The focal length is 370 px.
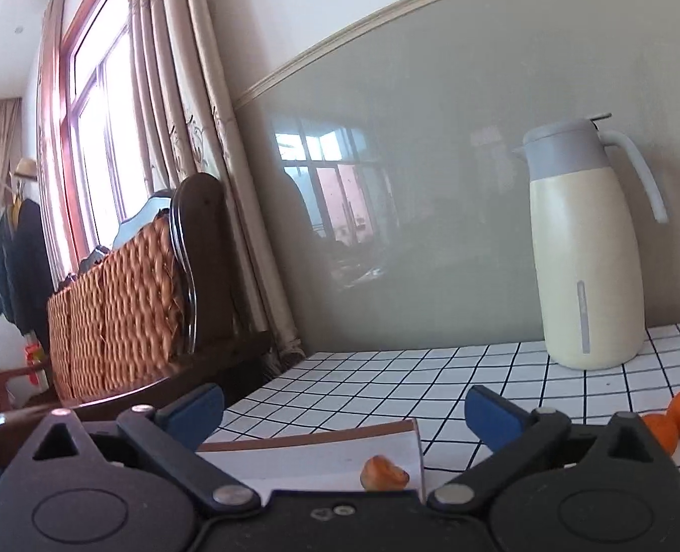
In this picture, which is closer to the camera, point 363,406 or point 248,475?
point 248,475

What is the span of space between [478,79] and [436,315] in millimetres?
374

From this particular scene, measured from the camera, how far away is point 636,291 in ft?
1.03

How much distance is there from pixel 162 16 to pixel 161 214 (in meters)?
0.55

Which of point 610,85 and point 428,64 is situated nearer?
point 610,85

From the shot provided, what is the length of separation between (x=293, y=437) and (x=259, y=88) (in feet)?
2.21

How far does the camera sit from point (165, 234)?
2.231 feet

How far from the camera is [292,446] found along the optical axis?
30.3 cm

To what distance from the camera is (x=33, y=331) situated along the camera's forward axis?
1618 mm

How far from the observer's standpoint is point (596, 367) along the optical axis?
32.8 centimetres

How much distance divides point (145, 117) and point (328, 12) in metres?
0.51

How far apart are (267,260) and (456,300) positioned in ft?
1.21

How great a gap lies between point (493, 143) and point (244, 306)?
55.1 centimetres

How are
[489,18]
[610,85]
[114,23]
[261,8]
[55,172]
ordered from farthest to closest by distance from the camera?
[55,172] → [114,23] → [261,8] → [489,18] → [610,85]

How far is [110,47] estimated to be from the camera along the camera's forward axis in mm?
1218

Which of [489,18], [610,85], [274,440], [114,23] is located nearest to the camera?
[274,440]

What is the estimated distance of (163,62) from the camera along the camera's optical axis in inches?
28.74

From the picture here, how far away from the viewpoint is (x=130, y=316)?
76.6 cm

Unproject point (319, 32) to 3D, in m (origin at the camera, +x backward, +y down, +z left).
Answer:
(-0.612, -0.471, 0.042)

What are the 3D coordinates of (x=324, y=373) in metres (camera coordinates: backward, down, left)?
(-0.582, 0.154, 0.025)

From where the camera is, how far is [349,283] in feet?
2.21

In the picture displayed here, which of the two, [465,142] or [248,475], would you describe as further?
[465,142]

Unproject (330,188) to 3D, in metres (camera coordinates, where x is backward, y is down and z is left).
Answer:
(-0.653, -0.155, 0.017)
